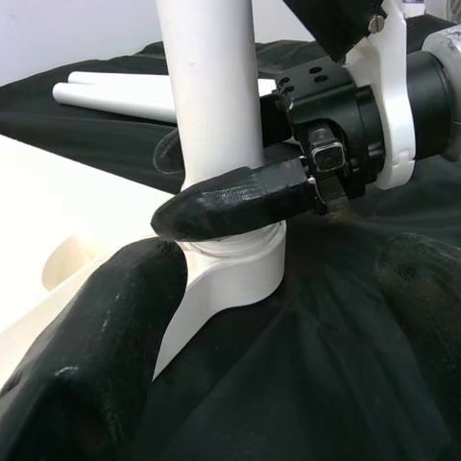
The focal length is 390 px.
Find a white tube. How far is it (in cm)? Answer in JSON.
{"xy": [209, 42], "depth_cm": 14.0}
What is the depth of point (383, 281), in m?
0.100
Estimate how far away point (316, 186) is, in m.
0.144
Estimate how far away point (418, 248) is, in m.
0.089
